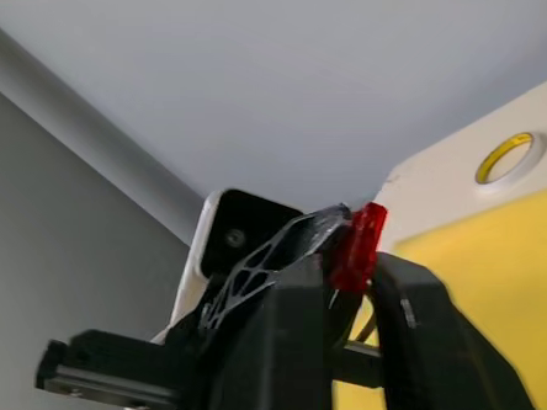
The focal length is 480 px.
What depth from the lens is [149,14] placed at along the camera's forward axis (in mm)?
884

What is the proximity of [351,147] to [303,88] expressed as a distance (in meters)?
0.14

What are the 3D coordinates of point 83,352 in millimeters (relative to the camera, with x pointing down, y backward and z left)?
(40, -131, 51)

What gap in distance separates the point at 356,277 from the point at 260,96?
2.731ft

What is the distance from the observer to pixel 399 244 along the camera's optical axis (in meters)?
0.57

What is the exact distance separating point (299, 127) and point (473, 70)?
1.119ft

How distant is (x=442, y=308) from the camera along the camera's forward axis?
72 millimetres

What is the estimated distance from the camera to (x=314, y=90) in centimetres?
82.5

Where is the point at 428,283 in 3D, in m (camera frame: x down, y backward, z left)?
(0.013, -0.078, -0.026)

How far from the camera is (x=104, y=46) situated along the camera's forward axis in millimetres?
999

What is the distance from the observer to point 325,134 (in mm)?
883

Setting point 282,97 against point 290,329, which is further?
point 282,97

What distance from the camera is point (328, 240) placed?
10.1 centimetres

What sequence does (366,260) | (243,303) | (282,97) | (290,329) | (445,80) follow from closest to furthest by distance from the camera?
(290,329) < (366,260) < (243,303) < (445,80) < (282,97)

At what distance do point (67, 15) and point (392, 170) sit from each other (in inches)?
27.89

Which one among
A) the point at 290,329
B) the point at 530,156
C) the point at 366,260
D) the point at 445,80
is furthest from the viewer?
the point at 445,80

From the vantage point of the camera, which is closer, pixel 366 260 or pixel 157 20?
pixel 366 260

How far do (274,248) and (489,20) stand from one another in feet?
1.91

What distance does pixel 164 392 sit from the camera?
0.432 ft

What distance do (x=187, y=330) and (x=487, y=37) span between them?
0.60 metres

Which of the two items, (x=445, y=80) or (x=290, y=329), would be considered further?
(x=445, y=80)

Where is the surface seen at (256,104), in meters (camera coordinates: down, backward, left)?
(-0.189, -0.913, 0.030)

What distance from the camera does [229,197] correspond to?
195mm
